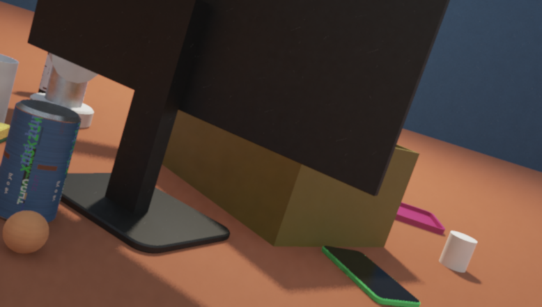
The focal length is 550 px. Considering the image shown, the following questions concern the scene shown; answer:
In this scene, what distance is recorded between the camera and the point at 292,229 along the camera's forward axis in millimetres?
770

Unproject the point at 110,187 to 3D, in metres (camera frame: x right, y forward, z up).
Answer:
(-0.204, 0.699, -0.043)

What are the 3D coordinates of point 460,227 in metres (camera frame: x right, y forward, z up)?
(0.454, 1.317, -0.177)

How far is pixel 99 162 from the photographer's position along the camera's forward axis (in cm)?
87.7

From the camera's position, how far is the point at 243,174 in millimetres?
822

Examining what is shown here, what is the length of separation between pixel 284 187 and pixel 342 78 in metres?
0.235

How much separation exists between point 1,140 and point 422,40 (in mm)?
618

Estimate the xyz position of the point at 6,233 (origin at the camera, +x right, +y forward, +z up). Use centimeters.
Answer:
(-23.9, 49.7, -7.2)

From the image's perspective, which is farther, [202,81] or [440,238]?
[440,238]

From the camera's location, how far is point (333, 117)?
1.860 feet

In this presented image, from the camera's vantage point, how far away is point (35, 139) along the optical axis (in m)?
0.549

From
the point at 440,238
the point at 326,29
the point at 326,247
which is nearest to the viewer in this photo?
the point at 326,29

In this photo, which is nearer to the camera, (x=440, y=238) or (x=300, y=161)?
(x=300, y=161)

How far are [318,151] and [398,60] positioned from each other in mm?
122

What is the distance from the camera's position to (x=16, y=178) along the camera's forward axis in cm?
55.6

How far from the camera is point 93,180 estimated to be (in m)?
0.754

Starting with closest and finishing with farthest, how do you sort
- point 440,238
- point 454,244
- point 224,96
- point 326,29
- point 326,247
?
point 326,29, point 224,96, point 326,247, point 454,244, point 440,238

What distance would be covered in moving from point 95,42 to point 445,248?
658mm

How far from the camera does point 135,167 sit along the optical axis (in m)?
0.678

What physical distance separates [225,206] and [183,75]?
0.840ft

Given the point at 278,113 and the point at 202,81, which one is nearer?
the point at 278,113

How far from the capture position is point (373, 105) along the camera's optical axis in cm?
54.5

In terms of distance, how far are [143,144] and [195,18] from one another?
0.164m
